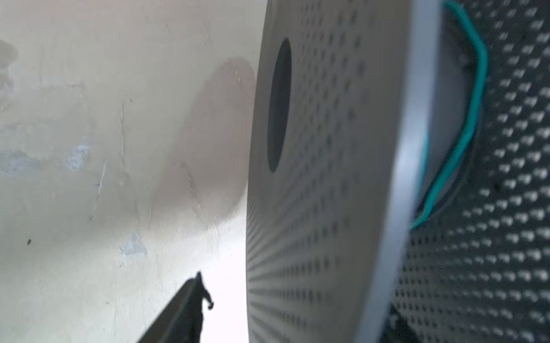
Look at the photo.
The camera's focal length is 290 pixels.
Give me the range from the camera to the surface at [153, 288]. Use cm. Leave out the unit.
21.8
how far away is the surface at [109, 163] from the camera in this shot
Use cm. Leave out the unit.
21.0
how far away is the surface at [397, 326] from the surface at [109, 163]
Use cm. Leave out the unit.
20.4
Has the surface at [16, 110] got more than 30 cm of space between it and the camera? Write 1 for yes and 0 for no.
0
